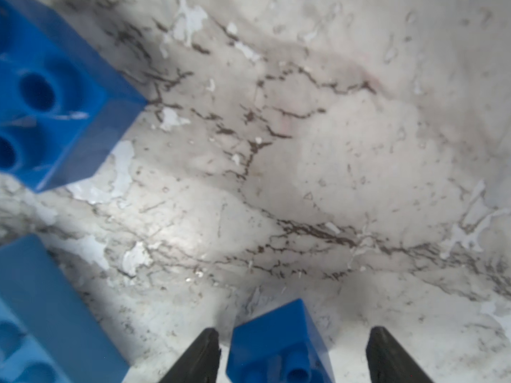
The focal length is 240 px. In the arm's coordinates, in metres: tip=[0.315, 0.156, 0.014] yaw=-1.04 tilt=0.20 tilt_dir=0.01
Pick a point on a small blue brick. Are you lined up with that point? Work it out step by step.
Small blue brick: at (280, 372)
Going straight down, the gripper lands at: (289, 344)
Offset right in the picture ≈ -0.004 m
Offset up in the picture ≈ 0.005 m (as if seen from straight overhead; perspective puts the point's pixel below the landing spot)
Picture right, in the arm's axes = (cos(yaw), sin(yaw)) = (cos(-1.04), sin(-1.04)) = (0.506, -0.862)
Picture up, in the arm's axes = (-sin(yaw), cos(yaw)) = (0.862, 0.506)
Move = offset right * picture right + offset up * picture up = -0.004 * (0.506, -0.862) + 0.005 * (0.862, 0.506) = (0.002, 0.006) m
Goal = tip + move = (0.315, 0.156) + (0.002, 0.006) = (0.317, 0.162) m
Length of the move = sqrt(0.002^2 + 0.006^2) = 0.006 m
Lined up (within 0.02 m)? 0.006 < 0.02, so yes
